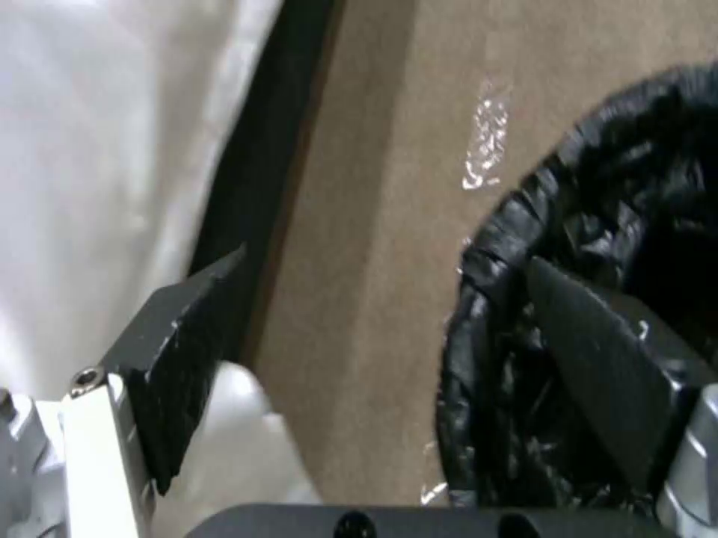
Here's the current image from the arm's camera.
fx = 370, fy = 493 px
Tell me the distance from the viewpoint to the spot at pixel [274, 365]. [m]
Estimated at 0.522 m.
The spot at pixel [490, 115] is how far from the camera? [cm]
It's about 52.9 cm away.
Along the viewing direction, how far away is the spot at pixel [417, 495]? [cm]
It's about 40.7 cm away.
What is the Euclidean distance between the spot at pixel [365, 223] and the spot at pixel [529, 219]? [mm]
That's roughly 377 mm.
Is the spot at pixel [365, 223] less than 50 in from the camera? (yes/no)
yes
